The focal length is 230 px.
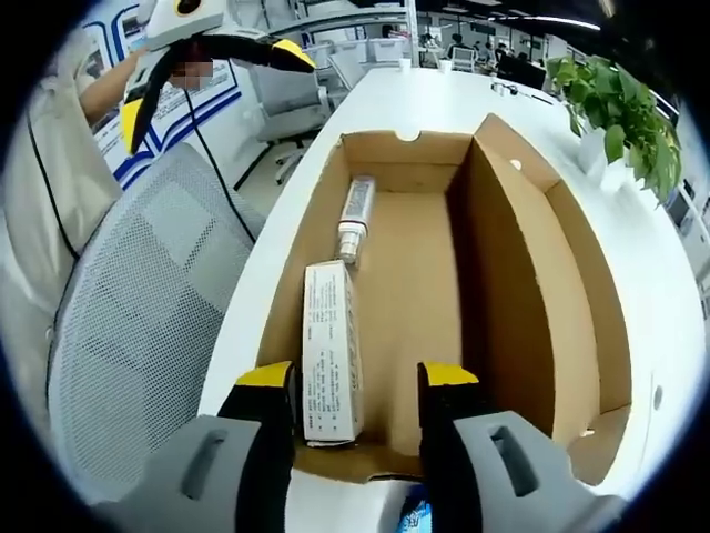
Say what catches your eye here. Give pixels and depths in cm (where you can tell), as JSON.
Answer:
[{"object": "box", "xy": [521, 300], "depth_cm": 12.2}, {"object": "small tube", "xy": [355, 217], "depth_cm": 23.6}, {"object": "long white carton", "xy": [330, 366], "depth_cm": 12.3}, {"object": "grey mesh chair", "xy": [144, 323]}]

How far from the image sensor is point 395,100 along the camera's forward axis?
1.835ft

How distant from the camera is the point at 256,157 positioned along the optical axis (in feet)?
6.256

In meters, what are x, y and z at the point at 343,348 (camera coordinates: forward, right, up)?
(0.130, -0.007, -0.050)

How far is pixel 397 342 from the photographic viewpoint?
0.609 feet

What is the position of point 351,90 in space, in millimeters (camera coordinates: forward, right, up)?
(744, -20, 681)

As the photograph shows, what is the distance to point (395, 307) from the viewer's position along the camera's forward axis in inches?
8.06

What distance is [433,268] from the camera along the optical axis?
8.75 inches

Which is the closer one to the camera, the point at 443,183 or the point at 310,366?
the point at 310,366

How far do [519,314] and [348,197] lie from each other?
0.207 meters

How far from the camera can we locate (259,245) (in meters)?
0.275

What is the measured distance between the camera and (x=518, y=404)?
0.317 ft

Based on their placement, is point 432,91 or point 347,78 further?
point 347,78

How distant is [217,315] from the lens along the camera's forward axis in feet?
0.820

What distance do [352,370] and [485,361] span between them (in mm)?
111

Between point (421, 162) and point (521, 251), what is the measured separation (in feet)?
0.547

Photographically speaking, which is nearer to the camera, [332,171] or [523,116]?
[332,171]

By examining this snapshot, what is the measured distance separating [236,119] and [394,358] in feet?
6.977
